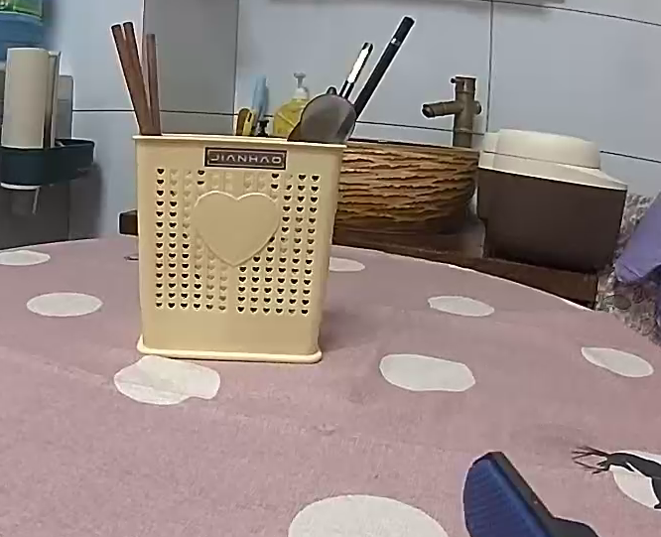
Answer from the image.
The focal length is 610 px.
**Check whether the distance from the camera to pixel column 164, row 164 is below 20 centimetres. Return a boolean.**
False

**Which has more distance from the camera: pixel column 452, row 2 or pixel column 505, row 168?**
pixel column 452, row 2

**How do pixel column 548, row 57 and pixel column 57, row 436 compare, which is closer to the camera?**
The closer one is pixel column 57, row 436.

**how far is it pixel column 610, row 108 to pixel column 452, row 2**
~40.9 centimetres

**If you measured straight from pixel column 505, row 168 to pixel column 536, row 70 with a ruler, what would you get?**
Close to 52.0 centimetres.

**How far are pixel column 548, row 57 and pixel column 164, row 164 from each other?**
approx 107.8 centimetres

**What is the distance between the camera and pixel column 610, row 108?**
The camera is 119.2 centimetres from pixel column 610, row 108.

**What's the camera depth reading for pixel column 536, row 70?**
Approximately 121.9 centimetres.

